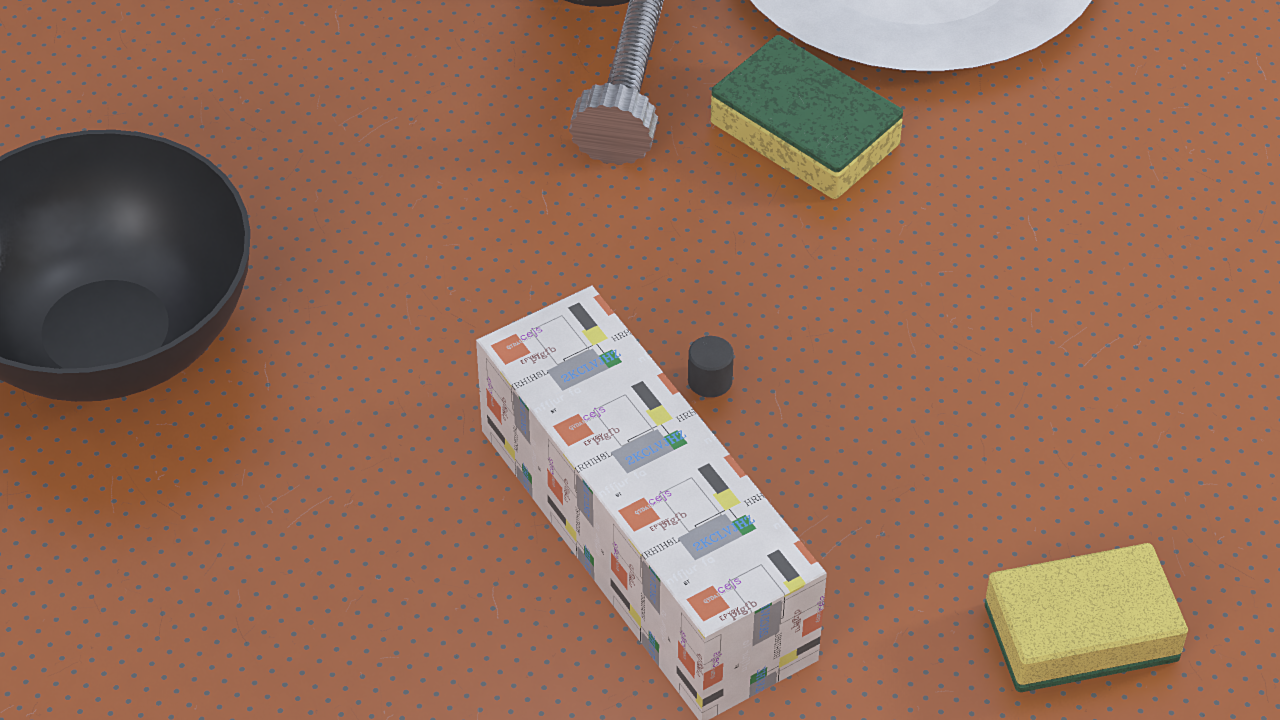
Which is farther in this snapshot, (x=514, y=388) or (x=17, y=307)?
(x=17, y=307)

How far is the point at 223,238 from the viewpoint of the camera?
59.49 inches

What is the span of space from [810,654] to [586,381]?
17.6 centimetres

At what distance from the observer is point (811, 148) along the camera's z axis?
1568 mm

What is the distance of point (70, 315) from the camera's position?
1.521m

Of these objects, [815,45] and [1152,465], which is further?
[815,45]

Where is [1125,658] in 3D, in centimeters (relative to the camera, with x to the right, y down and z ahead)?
(23.8, 14.7, 137.0)

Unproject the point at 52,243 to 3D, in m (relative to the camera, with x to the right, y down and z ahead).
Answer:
(-0.323, -0.064, 1.535)

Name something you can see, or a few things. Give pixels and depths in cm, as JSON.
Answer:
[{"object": "sponge", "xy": [806, 116], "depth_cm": 158.4}, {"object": "box", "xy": [650, 503], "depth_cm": 135.1}]

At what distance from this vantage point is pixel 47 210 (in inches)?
60.31

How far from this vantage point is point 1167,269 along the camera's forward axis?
1550 mm

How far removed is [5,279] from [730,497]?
1.433 ft

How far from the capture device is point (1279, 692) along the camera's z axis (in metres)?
1.375

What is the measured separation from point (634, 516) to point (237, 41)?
1.560 feet

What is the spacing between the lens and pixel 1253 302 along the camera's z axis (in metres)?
1.535

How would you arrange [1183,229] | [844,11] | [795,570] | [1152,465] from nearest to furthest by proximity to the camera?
[795,570], [1152,465], [1183,229], [844,11]

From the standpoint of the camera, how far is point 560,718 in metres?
1.364

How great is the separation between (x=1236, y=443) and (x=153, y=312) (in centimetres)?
58.6
